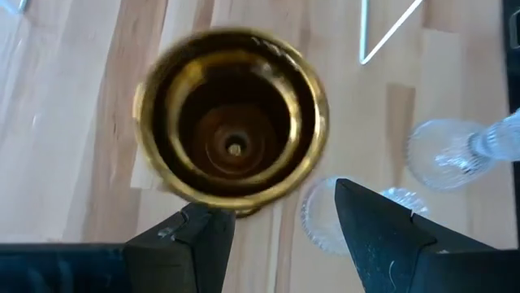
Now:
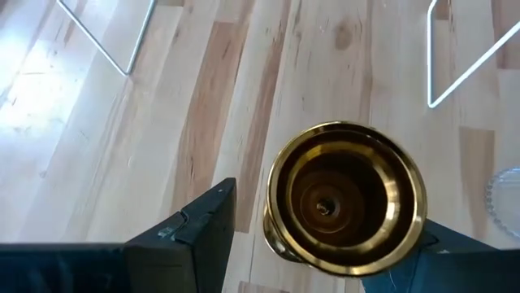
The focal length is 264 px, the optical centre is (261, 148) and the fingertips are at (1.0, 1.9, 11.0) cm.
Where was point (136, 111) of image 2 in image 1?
[39, 59]
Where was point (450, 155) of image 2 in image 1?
[377, 111]
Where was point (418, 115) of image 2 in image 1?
[350, 72]
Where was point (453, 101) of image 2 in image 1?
[384, 58]
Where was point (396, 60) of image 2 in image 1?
[333, 13]
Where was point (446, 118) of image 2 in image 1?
[376, 75]
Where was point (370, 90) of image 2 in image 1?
[308, 43]
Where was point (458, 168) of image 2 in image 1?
[383, 122]
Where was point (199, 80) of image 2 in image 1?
[119, 22]
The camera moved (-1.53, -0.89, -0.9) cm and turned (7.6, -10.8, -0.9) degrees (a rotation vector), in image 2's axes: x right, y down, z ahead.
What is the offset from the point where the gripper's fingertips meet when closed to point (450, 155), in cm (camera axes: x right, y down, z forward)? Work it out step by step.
Same point in image 1: (377, 111)
Lens distortion: small
Corrected for the turn = (377, 111) rotated by (-7.6, 10.8, 0.9) degrees = (441, 147)
Disparity in x = 441 − 450 = -9 px, too small to triangulate
Depth ≈ 24.9 cm
Right of the camera ≈ 18.0 cm
Down from the camera ≈ 0.7 cm
Offset = (right, down, depth) − fingertips = (18.0, 0.7, 24.9) − (1.0, 1.9, 11.0) = (17.0, -1.2, 13.9) cm
Between the fingers? no
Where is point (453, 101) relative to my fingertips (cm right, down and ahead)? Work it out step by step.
Same point in image 1: (384, 58)
Lens distortion: small
Corrected for the turn = (384, 58) rotated by (-7.6, 10.8, 0.9) degrees = (446, 90)
Disparity in y = 90 − 101 = -11 px
Pixels from centre = 90 − 148 = -58 px
Depth = (focal length × move down − pixels from centre × move ahead) / disparity = (264 × (-0.89) − (-58) × (-0.9)) / (-11) = (-234.96 − 52.2) / (-11) = -287.16 / (-11) = 26.1 cm
Right of the camera ≈ 19.3 cm
Down from the camera ≈ -4.8 cm
Offset = (right, down, depth) − fingertips = (19.3, -4.8, 26.1) − (1.0, 1.9, 11.0) = (18.3, -6.7, 15.1) cm
Between the fingers? no
